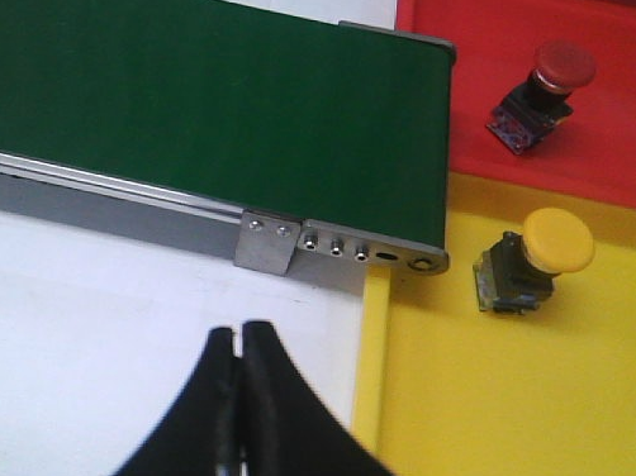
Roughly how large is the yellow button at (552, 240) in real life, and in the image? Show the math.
Physical span: about 3.7 cm
Endpoints: (523, 240), (593, 240)
Span in the image = 593 - 523 = 70 px
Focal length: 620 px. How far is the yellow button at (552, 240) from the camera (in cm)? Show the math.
Distance = focal length * physical span / span in the image = 620 * 3.7 / 70 = 32.8 cm
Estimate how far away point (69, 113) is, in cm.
35.5
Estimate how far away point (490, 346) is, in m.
0.378
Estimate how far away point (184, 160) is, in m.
0.346
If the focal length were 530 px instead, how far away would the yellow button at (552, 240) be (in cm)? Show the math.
Distance = focal length * physical span / span in the image = 530 * 3.7 / 70 = 28.0 cm
